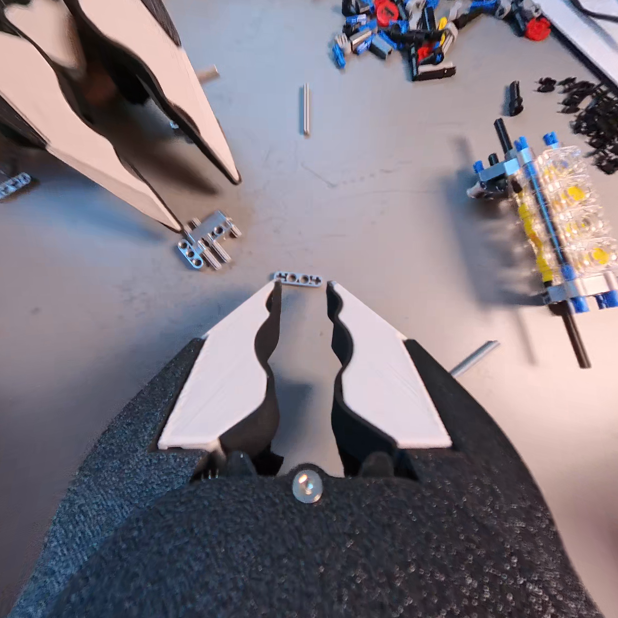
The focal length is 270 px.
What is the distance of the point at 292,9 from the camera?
0.709ft

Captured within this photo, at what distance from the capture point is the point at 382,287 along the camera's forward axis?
0.172 meters

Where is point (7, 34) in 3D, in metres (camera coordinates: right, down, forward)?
(-0.125, -0.114, 0.113)

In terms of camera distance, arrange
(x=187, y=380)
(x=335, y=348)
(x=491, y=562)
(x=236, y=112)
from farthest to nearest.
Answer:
(x=236, y=112), (x=335, y=348), (x=187, y=380), (x=491, y=562)

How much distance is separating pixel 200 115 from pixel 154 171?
0.074m

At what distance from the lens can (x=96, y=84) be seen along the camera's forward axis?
0.171 m

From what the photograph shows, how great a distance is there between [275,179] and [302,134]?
1.58 inches

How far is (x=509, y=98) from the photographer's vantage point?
0.189 metres

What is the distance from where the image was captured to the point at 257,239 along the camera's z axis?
0.183 meters

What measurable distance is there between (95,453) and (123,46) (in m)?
0.175

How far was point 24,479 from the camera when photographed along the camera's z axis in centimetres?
16.3

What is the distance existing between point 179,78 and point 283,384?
17.4cm

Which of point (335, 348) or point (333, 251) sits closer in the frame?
point (335, 348)

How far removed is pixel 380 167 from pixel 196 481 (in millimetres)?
201

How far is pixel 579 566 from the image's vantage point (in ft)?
0.452

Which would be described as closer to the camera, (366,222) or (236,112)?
(366,222)

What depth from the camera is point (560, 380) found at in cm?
15.5

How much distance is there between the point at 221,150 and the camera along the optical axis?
6.17 inches

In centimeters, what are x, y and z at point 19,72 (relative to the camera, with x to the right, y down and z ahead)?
(-12.4, -10.1, 11.6)

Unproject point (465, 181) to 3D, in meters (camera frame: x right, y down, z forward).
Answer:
(0.104, -0.084, 0.180)

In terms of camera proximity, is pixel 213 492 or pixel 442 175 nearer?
pixel 213 492

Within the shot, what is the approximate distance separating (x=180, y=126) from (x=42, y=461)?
218mm

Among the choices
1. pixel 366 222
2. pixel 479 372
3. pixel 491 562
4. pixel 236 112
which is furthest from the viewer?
pixel 236 112
